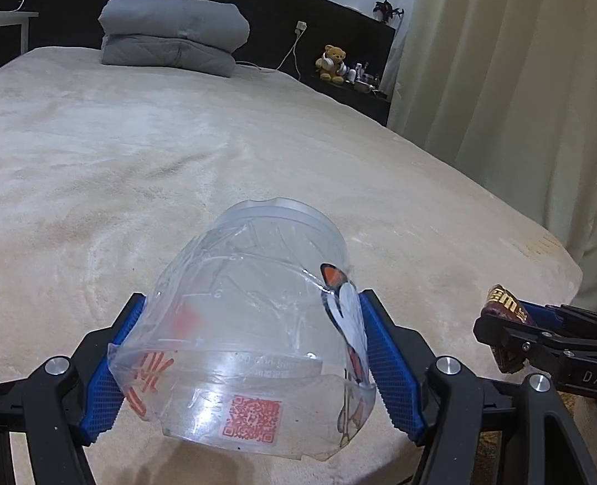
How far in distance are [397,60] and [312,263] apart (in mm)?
2489

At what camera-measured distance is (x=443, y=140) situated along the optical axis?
1.83m

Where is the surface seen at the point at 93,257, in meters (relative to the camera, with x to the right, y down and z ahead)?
(-0.177, 0.016, 0.260)

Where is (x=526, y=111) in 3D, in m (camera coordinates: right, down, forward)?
(1.033, -0.539, 1.185)

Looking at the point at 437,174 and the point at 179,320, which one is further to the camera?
the point at 437,174

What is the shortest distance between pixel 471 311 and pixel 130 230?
0.41 metres

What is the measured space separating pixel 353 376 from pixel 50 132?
0.59 metres

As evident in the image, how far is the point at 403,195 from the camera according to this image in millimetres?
624

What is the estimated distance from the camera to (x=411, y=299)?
36.5 centimetres

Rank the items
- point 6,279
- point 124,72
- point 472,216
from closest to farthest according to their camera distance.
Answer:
1. point 6,279
2. point 472,216
3. point 124,72

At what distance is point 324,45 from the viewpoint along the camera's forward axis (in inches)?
79.03

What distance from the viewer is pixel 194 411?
2.86 inches

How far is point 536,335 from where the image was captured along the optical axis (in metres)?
0.16

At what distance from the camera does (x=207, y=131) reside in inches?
24.22

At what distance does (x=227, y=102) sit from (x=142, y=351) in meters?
0.93

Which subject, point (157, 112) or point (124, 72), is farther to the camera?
point (124, 72)

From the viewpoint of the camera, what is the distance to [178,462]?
17.2cm

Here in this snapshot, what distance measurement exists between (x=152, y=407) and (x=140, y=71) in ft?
4.38

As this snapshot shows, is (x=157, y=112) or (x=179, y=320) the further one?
(x=157, y=112)

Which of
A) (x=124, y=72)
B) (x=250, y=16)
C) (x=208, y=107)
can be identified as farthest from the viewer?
(x=250, y=16)

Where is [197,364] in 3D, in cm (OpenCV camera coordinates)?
(-2.0, 2.6, 6.6)

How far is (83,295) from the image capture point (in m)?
0.22

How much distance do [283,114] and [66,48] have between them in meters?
1.28
